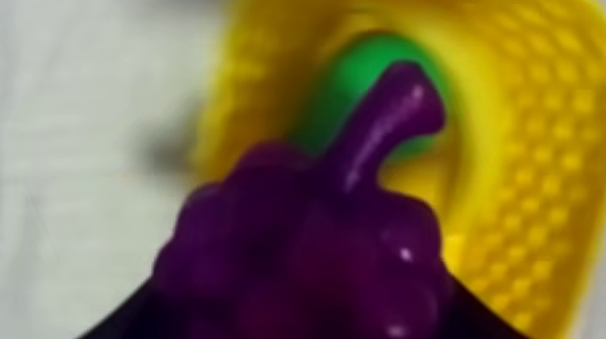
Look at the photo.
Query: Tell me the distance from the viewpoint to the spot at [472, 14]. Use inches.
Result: Somewhere near 10.0 in.
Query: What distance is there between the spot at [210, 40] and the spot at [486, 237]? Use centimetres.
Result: I'd say 19.5 cm.
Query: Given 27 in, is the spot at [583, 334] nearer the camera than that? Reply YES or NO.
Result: YES
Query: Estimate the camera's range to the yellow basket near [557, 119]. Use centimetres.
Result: Estimated at 24.7 cm.
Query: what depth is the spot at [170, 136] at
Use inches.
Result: Looks like 11.7 in.
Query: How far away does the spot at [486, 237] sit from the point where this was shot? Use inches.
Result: The depth is 11.4 in.
